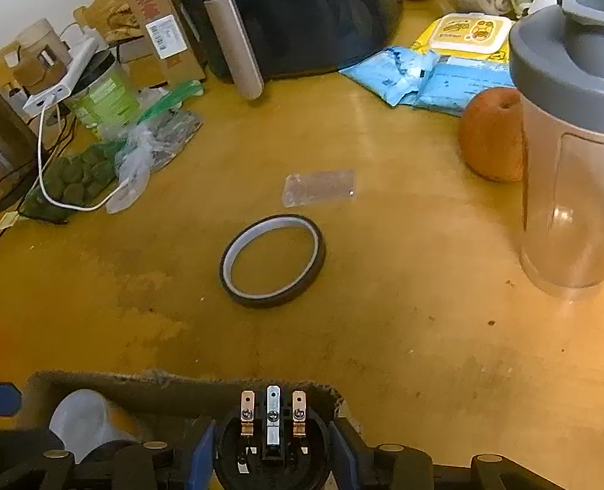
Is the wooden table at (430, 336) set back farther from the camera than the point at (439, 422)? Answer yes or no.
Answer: yes
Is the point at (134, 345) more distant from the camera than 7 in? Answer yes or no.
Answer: yes
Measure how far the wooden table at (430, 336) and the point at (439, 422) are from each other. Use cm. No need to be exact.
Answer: 6 cm
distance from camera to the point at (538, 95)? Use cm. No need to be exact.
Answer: 18 cm
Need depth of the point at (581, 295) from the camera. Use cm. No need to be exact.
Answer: 27 cm
